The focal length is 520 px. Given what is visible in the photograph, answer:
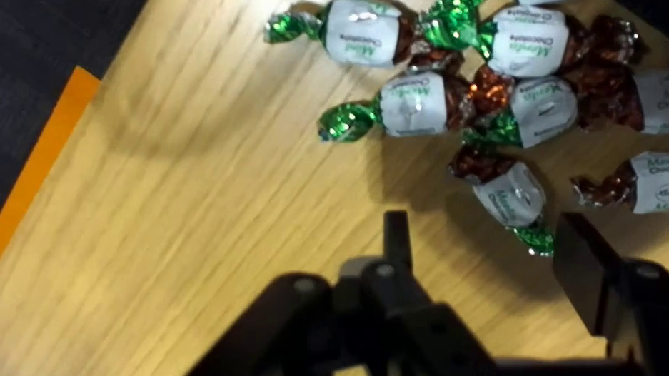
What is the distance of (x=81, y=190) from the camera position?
0.217 metres

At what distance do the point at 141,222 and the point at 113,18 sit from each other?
2.852 feet

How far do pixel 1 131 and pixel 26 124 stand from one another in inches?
2.29

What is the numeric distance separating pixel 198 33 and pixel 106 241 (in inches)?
3.90

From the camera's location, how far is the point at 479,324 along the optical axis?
0.218 m

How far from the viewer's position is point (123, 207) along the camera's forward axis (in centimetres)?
21.7

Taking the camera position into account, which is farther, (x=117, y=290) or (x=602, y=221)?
(x=117, y=290)

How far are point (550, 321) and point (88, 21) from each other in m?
0.990

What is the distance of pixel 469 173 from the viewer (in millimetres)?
177

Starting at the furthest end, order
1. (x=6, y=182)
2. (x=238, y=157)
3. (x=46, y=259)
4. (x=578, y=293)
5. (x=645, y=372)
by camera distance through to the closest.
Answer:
1. (x=6, y=182)
2. (x=46, y=259)
3. (x=238, y=157)
4. (x=578, y=293)
5. (x=645, y=372)

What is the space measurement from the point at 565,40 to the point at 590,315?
81mm

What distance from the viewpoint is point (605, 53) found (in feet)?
0.504

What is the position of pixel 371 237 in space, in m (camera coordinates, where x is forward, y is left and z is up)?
(0.207, -0.015, -0.020)

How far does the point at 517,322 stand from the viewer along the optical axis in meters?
0.214

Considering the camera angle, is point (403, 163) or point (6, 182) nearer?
point (403, 163)

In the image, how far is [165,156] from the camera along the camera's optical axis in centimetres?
20.4

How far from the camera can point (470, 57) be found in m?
0.170

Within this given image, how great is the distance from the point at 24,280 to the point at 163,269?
0.065 meters

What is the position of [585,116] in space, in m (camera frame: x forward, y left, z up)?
(0.164, -0.082, 0.023)

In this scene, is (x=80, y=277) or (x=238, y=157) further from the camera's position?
(x=80, y=277)

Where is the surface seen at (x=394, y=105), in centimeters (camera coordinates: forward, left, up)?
(16.8, -2.0, 2.7)

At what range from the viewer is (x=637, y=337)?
0.290 feet

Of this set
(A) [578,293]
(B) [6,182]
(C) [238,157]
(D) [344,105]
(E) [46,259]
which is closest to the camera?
(A) [578,293]
